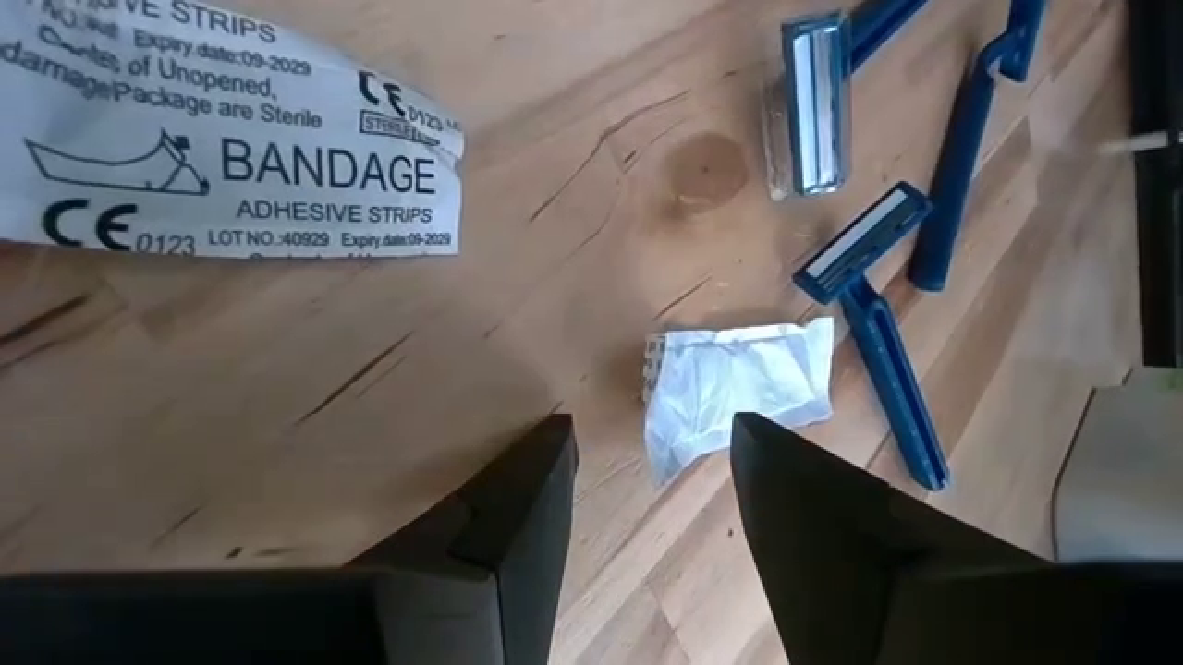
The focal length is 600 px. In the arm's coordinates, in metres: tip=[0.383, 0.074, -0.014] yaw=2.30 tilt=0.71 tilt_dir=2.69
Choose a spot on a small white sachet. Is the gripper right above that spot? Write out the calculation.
Small white sachet: at (736, 388)
Where the gripper would land: (660, 433)
Gap right in the image ≈ 0.019 m
Gap up in the image ≈ 0.007 m
Image right, in the arm's axes = (cos(yaw), sin(yaw)) = (cos(2.30), sin(2.30)) = (-0.666, 0.746)
Image up, in the arm's axes = (-sin(yaw), cos(yaw)) = (-0.746, -0.666)
Move = gap right × image right + gap up × image up = 0.019 × (-0.666, 0.746) + 0.007 × (-0.746, -0.666) = (-0.018, 0.010) m
Target = tip + move = (0.383, 0.074) + (-0.018, 0.010) = (0.365, 0.084) m
Length of the move = √((-0.018)² + 0.010²) = 0.021 m
Lined up (within 0.02 m)? 0.021 ≥ 0.02, so no
